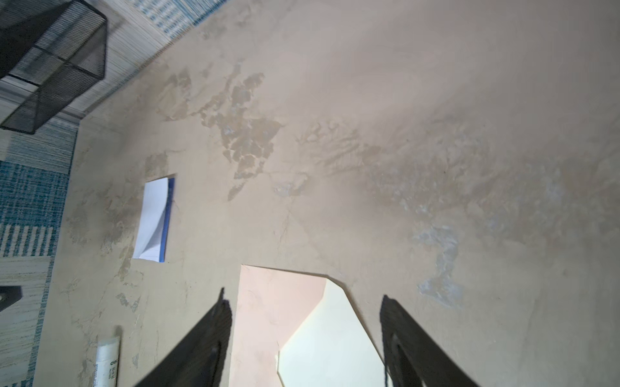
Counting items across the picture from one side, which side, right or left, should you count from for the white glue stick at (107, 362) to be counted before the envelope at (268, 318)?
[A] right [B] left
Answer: B
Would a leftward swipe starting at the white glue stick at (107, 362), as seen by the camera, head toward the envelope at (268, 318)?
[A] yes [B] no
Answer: B
